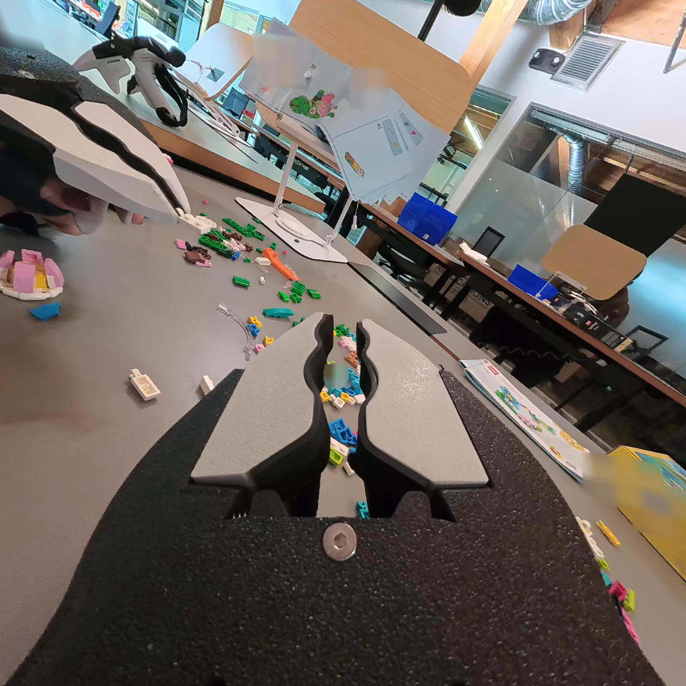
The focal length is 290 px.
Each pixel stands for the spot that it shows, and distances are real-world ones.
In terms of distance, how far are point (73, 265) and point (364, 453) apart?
0.27 metres

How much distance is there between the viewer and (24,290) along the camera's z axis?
6.76 inches

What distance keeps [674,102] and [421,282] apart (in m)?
2.69

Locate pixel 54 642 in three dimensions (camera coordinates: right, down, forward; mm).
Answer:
(-42, 43, 41)

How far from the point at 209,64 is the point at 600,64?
3927 mm

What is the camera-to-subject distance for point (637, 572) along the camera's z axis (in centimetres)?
27.5

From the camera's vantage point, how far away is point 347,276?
0.56 metres

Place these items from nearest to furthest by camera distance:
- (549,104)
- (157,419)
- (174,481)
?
(174,481) < (157,419) < (549,104)

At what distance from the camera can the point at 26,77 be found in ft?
0.51

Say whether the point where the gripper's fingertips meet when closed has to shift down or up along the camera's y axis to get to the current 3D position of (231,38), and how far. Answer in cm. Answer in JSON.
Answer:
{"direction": "up", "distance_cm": 94.7}

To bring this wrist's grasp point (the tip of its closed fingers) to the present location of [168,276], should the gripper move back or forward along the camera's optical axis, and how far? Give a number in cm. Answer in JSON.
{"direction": "forward", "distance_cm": 12.5}

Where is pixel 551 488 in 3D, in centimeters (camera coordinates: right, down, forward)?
(4.5, 3.1, 6.2)

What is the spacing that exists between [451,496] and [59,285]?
25.3 cm

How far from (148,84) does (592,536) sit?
3.127 ft

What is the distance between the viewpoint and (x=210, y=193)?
524mm

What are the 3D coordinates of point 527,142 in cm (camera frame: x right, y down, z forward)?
(216.8, -236.5, 338.7)

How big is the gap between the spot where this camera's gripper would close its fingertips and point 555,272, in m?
1.71

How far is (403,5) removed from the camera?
360.9cm

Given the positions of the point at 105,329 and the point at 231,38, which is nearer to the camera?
the point at 105,329

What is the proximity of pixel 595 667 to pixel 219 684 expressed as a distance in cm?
4.9

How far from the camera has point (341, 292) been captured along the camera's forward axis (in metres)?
0.47

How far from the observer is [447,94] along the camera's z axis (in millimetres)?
484

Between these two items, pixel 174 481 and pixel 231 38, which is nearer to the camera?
pixel 174 481

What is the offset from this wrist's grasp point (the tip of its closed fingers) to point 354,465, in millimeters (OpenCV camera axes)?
(8, 96, 58)

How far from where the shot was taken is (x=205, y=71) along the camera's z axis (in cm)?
89.7

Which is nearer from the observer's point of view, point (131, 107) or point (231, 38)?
point (131, 107)

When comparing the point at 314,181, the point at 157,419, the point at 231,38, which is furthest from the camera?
the point at 314,181
